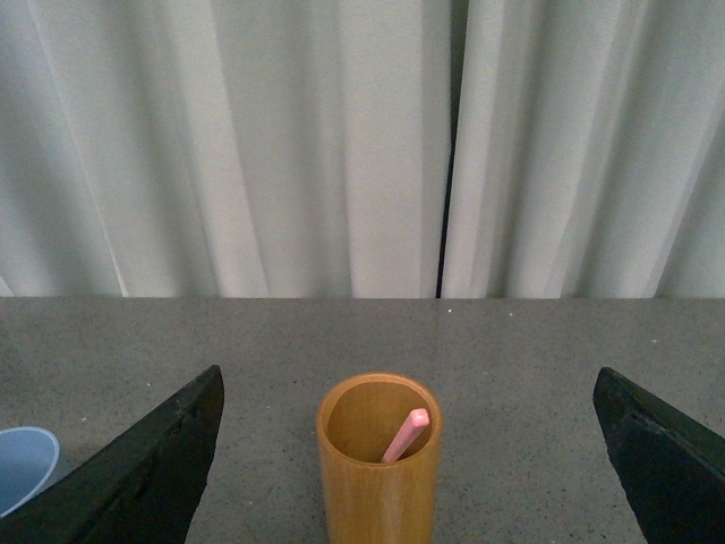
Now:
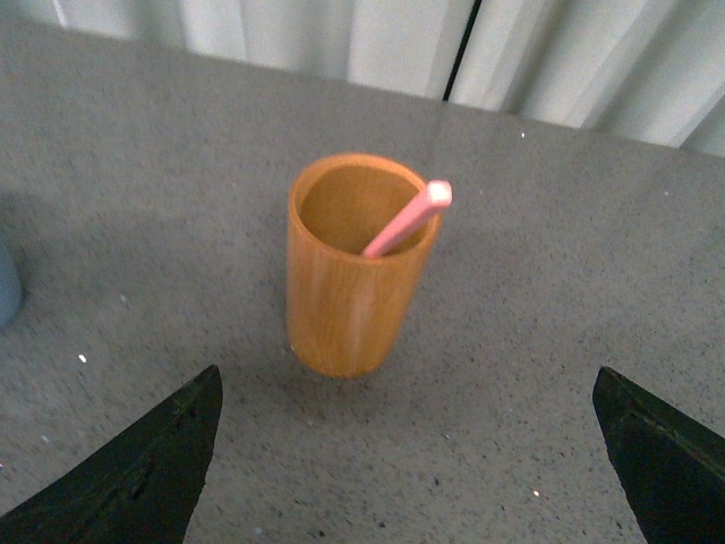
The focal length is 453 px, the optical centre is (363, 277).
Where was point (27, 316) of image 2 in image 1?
out of view
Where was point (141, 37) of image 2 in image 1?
[184, 294]
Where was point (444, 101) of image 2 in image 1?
[437, 298]
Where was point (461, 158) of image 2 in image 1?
[461, 345]
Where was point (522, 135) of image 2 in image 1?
[511, 314]
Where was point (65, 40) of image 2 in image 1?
[125, 307]
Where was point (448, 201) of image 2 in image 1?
[428, 418]
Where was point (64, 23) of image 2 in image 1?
[125, 293]
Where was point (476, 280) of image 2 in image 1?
[498, 459]
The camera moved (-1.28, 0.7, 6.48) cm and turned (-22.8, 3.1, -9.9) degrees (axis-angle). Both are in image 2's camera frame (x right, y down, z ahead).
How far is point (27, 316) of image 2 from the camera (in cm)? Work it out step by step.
Same point in image 1: out of view, so can't triangulate
Depth ≈ 30.2 cm
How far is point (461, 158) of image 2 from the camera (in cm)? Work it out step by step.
Same point in image 1: (461, 345)
Lens distortion: small
Corrected for the turn = (461, 345) rotated by (22.8, -3.1, 9.9) degrees = (439, 177)
Disparity in x = 439 − 461 = -22 px
Pixels from centre = 439 − 363 = 76 px
Depth = (focal length × move right − pixels from centre × move ahead) / disparity = (453 × (-1.28) − 76 × 6.48) / (-22) = (-579.84 − 492.48) / (-22) = -1072.32 / (-22) = 48.7 cm
